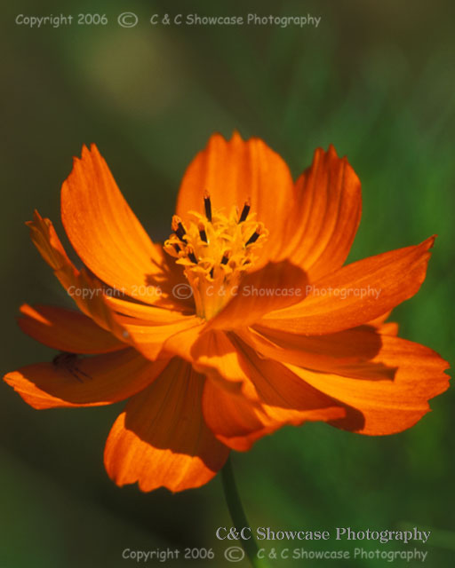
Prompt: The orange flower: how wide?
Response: ~4.9 centimeters.

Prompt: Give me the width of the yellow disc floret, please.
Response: ~1.2 centimeters.

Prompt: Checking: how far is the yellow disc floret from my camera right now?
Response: ~14.0 centimeters.

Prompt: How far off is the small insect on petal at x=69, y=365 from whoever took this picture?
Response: ~12.6 centimeters.

